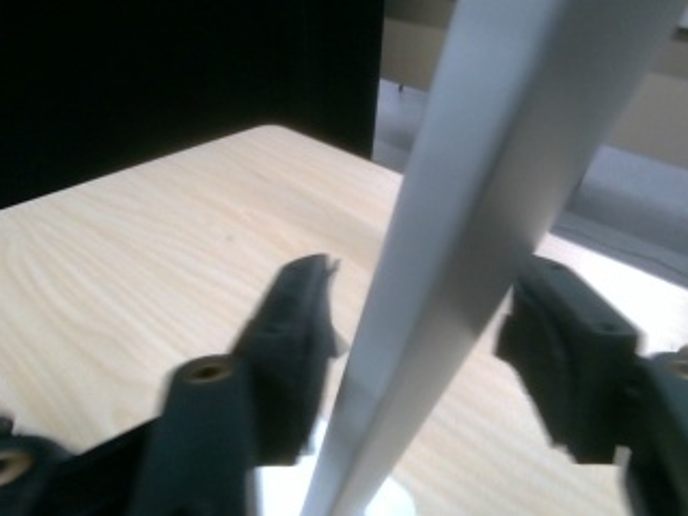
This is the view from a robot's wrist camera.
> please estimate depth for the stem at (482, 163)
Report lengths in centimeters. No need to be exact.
Measured from the camera, the stem at (482, 163) is 5 centimeters away.
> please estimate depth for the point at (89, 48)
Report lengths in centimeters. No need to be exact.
Measured from the camera, the point at (89, 48) is 77 centimeters away.
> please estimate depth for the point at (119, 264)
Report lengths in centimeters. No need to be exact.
Measured from the camera, the point at (119, 264) is 39 centimeters away.
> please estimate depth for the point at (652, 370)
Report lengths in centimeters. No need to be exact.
Measured from the camera, the point at (652, 370) is 6 centimeters away.
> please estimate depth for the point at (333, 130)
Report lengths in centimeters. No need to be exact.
Measured from the camera, the point at (333, 130) is 132 centimeters away.
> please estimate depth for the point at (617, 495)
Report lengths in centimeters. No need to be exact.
Measured from the camera, the point at (617, 495) is 23 centimeters away.
